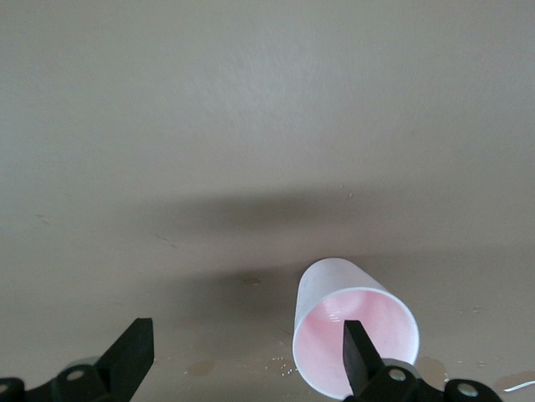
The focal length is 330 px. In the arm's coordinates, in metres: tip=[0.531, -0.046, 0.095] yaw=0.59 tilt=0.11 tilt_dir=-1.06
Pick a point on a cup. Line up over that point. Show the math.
Cup: pixel (337, 292)
Where the gripper would land: (258, 253)
Offset right in the picture ≈ 0.051 m
Offset up in the picture ≈ 0.002 m
Picture right, in the arm's axes = (cos(yaw), sin(yaw)) = (cos(0.59), sin(0.59)) = (0.831, 0.556)
Picture up, in the arm's axes = (-sin(yaw), cos(yaw)) = (-0.556, 0.831)
Move = offset right * picture right + offset up * picture up = 0.051 * (0.831, 0.556) + 0.002 * (-0.556, 0.831) = (0.041, 0.030) m
New position = tip + move = (0.531, -0.046) + (0.041, 0.030) = (0.572, -0.016) m
Length of the move = sqrt(0.041^2 + 0.030^2) = 0.051 m
Lined up before moving (within 0.02 m)? 0.051 >= 0.02, so no
